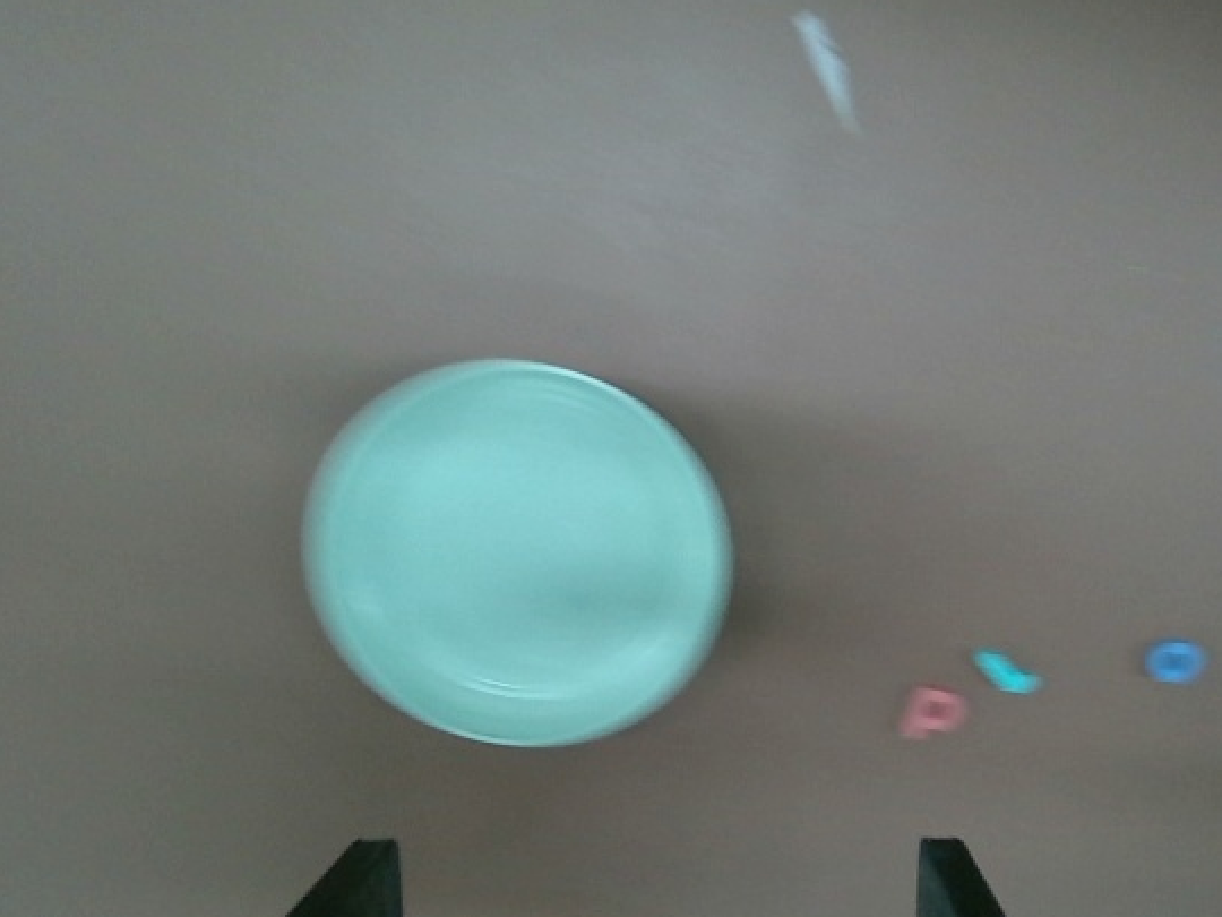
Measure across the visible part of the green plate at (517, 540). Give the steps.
True size ~ 19.5 cm
Edges: (471, 737), (562, 370)
Size in the image = sqrt((562 - 471)**2 + (737 - 370)**2) = 378 px
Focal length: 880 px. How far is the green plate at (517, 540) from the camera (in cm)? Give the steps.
Distance from the camera = focal length * true size / size in the image = 880 * 19.5 / 378 = 45.4 cm
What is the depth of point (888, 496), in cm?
46.2
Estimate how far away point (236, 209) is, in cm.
40.4
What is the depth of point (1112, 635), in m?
0.492
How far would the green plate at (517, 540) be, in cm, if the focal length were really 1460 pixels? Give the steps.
Distance from the camera = focal length * true size / size in the image = 1460 * 19.5 / 378 = 75.3 cm
